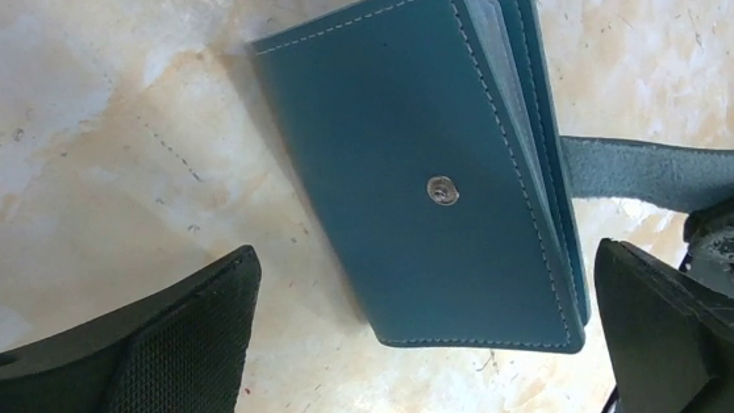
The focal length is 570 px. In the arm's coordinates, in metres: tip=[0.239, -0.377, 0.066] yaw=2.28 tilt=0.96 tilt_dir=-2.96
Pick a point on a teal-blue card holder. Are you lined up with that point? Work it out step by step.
Teal-blue card holder: at (434, 170)
Spot straight below the gripper: (402, 246)
Gap right in the picture ≈ -0.002 m
Gap up in the picture ≈ 0.023 m
Picture right, in the arm's axes = (cos(yaw), sin(yaw)) = (cos(2.28), sin(2.28)) = (-0.651, 0.759)
Picture up, in the arm's axes = (-sin(yaw), cos(yaw)) = (-0.759, -0.651)
Move = gap right × picture right + gap up × picture up = -0.002 × (-0.651, 0.759) + 0.023 × (-0.759, -0.651) = (-0.016, -0.016) m
Goal = tip + move = (0.239, -0.377) + (-0.016, -0.016) = (0.223, -0.393) m
Distance to move = √((-0.016)² + (-0.016)²) = 0.023 m
Lined up (within 0.02 m)? 0.023 ≥ 0.02, so no
